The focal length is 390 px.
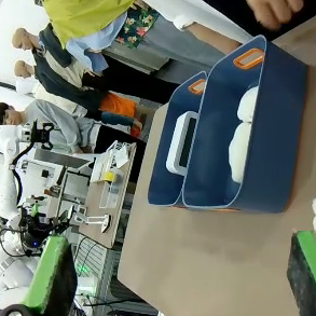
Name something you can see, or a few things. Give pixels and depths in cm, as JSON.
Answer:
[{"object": "basket", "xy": [164, 174], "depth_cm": 89.8}]

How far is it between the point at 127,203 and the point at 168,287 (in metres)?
1.253

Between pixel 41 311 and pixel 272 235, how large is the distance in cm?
52.8

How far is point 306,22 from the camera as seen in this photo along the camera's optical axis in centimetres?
64.2

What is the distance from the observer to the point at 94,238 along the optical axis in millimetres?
2388

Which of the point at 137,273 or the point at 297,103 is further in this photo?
the point at 137,273

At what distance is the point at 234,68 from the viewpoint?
2.326 feet

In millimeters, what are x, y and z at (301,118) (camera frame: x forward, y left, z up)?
(580, -224, 62)

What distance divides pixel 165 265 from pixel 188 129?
0.338 m

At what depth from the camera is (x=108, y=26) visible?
2196mm

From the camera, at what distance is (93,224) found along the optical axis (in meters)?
2.465

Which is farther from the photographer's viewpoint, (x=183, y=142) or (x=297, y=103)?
(x=183, y=142)

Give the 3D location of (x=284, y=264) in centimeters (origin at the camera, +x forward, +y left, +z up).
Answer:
(53.0, -17.9, -15.7)

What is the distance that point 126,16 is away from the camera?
2168mm

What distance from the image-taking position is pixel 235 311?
608 millimetres

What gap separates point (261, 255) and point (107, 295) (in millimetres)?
1702

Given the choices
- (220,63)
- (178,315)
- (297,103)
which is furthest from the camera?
(178,315)

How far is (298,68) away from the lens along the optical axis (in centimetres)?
58.4
